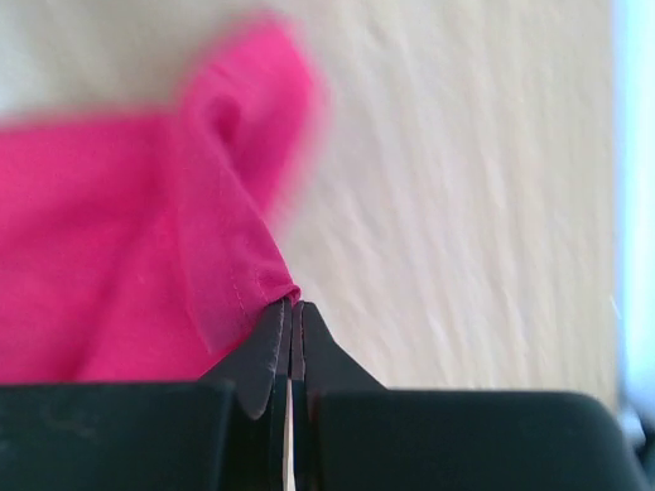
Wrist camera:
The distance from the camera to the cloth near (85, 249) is 7.1 in.
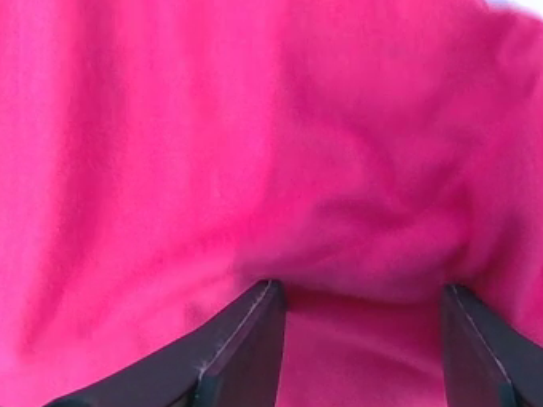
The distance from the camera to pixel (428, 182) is 5.7 in.
